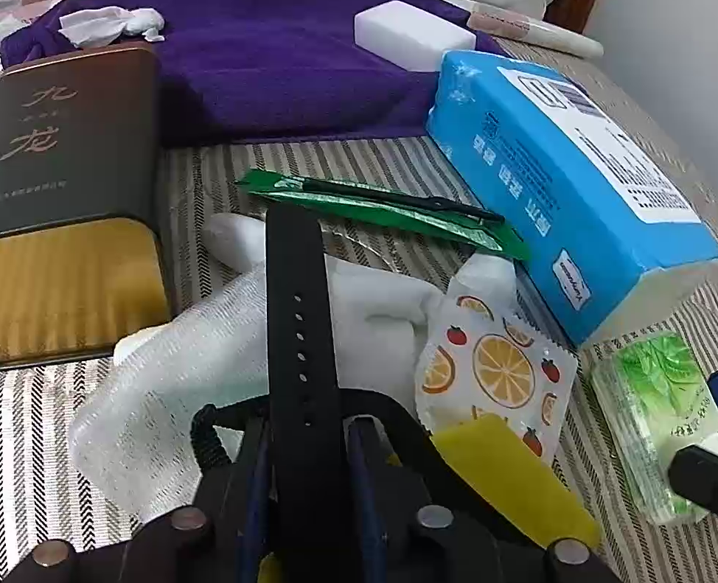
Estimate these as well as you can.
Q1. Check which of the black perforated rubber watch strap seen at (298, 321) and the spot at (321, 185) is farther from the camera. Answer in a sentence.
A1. Out of the black perforated rubber watch strap seen at (298, 321) and the spot at (321, 185), the one further from the camera is the spot at (321, 185).

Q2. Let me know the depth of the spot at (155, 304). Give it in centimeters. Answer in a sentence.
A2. The camera sees the spot at (155, 304) at a depth of 12.5 centimetres.

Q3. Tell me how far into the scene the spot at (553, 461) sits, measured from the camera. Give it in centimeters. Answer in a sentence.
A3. The distance from the camera to the spot at (553, 461) is 14.9 centimetres.

